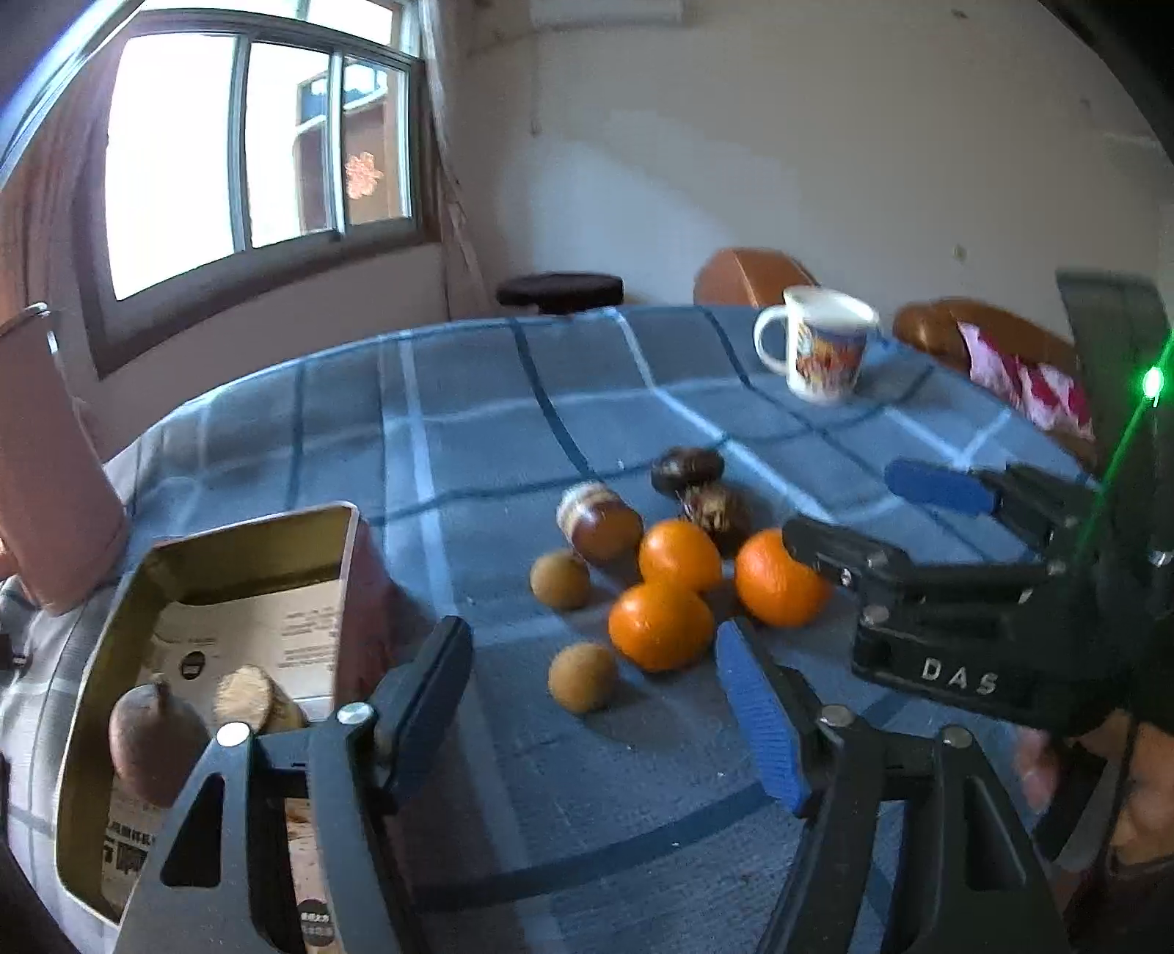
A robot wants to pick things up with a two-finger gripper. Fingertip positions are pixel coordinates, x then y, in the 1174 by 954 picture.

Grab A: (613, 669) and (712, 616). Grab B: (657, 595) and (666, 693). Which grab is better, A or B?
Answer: B

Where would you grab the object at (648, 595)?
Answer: [[660, 576], [670, 722]]

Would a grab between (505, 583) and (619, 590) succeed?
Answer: Yes

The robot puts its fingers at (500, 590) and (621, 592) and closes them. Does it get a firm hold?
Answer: Yes

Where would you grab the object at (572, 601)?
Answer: [[518, 578], [605, 599]]

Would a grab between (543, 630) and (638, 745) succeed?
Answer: Yes

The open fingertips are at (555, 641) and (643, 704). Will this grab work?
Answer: Yes

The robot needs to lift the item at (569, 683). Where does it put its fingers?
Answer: [[549, 655], [624, 715]]

